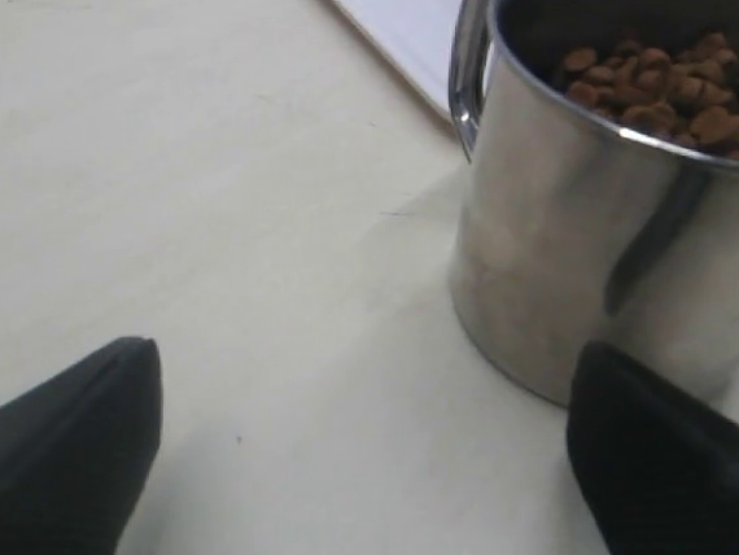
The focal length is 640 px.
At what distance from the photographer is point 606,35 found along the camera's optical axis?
0.159 meters

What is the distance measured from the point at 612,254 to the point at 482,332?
4.8 centimetres

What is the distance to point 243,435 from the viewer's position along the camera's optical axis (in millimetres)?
149

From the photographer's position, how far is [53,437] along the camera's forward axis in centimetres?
7.8

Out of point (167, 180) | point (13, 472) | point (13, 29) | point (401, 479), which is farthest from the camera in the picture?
point (13, 29)

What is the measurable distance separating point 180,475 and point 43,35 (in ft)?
0.776

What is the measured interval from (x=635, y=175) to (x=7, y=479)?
9.5 centimetres

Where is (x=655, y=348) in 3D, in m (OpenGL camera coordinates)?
(0.058, -0.014, -0.130)

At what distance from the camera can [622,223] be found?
111mm

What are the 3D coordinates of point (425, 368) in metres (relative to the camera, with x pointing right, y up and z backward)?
(0.014, -0.023, -0.161)

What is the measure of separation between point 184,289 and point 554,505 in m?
0.114

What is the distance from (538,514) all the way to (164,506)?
0.190 feet

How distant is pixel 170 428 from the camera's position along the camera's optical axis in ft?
0.307

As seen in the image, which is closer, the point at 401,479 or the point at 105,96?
the point at 401,479

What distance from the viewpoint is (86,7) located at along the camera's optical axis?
11.13 inches

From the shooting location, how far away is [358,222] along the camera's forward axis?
7.69 inches

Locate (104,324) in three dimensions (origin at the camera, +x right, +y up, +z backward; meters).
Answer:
(-0.069, -0.012, -0.168)

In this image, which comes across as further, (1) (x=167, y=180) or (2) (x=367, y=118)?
(2) (x=367, y=118)

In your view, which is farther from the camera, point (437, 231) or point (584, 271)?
point (437, 231)

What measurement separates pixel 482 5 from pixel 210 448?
5.06 inches

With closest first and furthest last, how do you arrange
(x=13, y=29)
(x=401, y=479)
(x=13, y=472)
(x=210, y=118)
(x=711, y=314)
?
(x=13, y=472)
(x=711, y=314)
(x=401, y=479)
(x=210, y=118)
(x=13, y=29)

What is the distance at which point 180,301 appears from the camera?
174mm

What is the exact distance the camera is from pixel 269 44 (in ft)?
0.868
